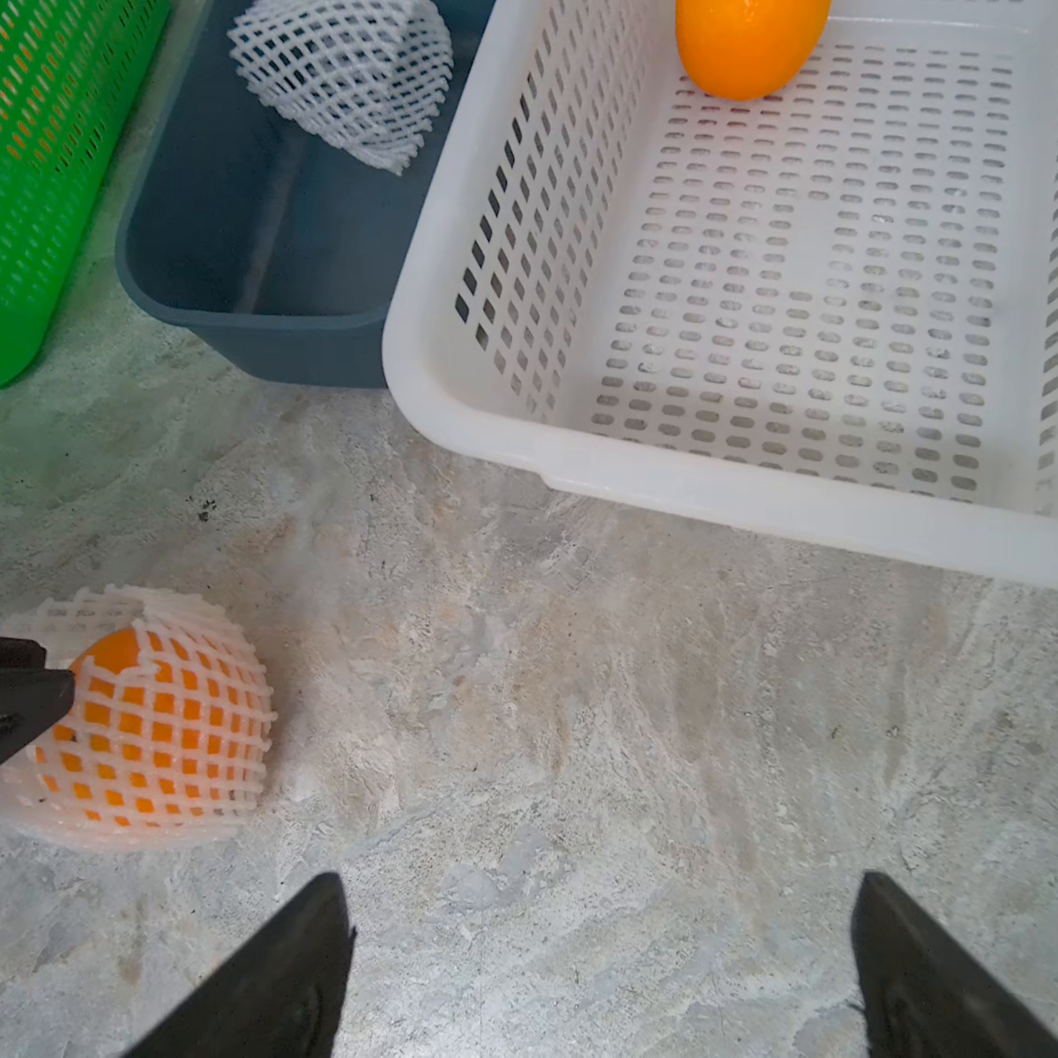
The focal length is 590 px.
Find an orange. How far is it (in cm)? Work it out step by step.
Location: (744, 41)
Edges: (680, 50), (813, 50)
Apparent size = 813 − 680 = 133 px
Actual size ≈ 6.6 cm
Distance from the camera = focal length × actual size ÷ apparent size = 590 × 6.6 ÷ 133 = 29.3 cm
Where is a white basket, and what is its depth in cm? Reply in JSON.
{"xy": [1002, 273], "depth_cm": 27.5}
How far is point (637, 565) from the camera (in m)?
0.268
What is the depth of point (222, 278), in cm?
31.8
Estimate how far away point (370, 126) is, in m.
0.314
